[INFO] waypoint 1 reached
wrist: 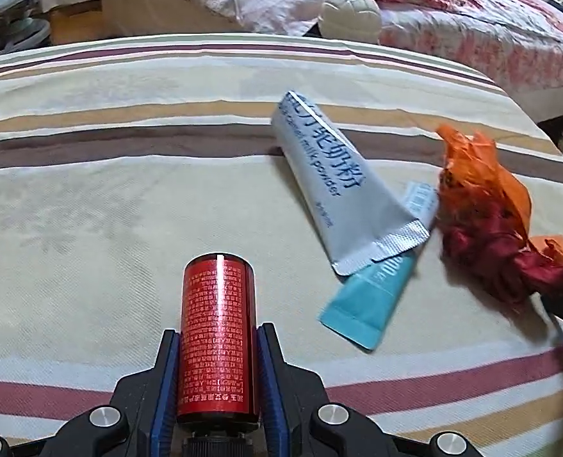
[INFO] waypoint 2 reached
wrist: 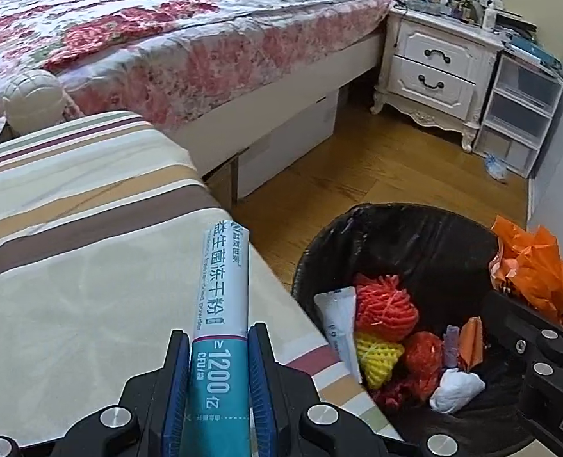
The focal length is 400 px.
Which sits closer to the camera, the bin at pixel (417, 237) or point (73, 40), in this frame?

The bin at pixel (417, 237)

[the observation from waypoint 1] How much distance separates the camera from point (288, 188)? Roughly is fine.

19 centimeters

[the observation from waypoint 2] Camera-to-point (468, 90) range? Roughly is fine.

155 centimeters

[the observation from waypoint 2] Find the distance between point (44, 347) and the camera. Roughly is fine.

17 centimeters

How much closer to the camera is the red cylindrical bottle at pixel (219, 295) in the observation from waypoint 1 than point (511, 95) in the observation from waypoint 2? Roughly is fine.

137 centimeters

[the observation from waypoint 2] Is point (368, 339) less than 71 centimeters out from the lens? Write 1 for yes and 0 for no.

1

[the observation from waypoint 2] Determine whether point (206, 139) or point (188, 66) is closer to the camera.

Point (188, 66)

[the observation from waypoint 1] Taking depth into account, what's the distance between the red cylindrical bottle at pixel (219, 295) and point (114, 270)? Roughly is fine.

6 centimeters

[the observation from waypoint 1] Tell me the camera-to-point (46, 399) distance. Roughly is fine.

10 centimeters

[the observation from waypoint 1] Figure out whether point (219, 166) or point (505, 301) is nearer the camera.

Point (505, 301)

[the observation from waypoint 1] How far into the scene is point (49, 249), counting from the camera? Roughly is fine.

14 centimeters

